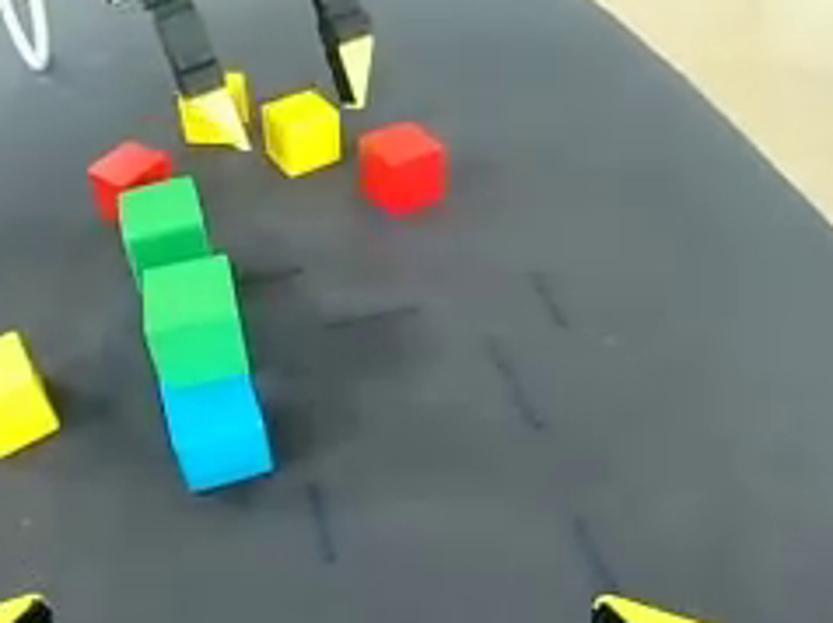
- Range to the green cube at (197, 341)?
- 227 mm
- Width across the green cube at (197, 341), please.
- 27 mm
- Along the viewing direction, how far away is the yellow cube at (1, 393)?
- 248 mm
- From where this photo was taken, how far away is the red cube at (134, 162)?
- 342 mm
